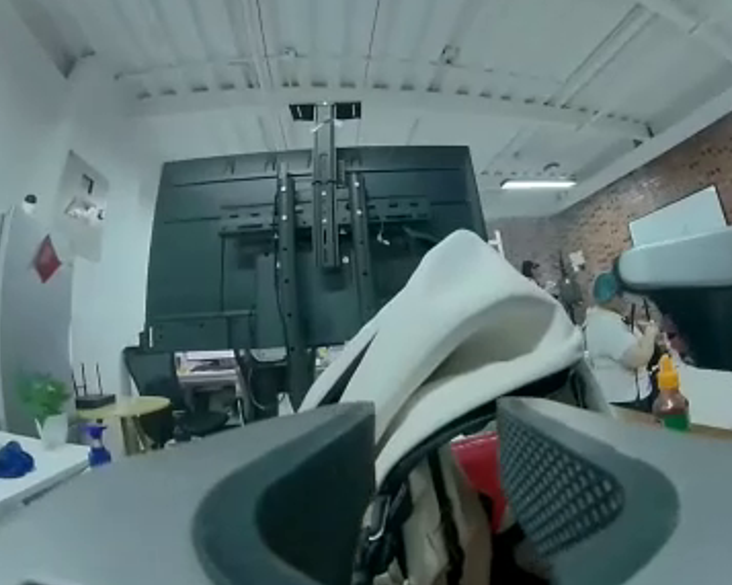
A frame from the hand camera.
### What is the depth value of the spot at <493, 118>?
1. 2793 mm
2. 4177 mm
1.

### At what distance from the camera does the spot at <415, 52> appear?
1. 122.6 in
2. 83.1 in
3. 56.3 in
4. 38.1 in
2.

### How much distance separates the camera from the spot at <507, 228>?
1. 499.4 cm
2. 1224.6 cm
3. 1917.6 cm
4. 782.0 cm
1.

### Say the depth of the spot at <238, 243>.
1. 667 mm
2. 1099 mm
2.

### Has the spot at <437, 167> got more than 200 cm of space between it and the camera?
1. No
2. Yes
1.

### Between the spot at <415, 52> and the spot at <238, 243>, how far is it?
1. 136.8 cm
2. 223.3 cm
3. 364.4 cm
2.

